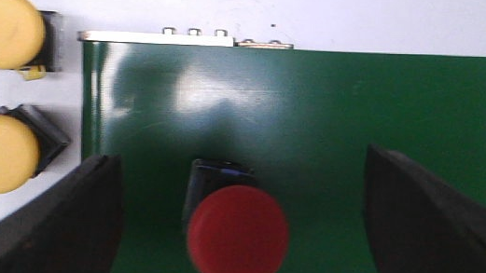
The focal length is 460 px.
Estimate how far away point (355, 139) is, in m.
0.256
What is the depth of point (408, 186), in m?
0.094
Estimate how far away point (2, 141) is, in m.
0.219
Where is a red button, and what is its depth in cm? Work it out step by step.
Pixel: (237, 234)
Opposite edges: (187, 237), (288, 237)
Size in the image = 288 - 187 = 101 px
Physical size ≈ 3.9 cm
Distance from the camera = focal length · physical size / size in the image = 460 · 3.9 / 101 = 17.8 cm
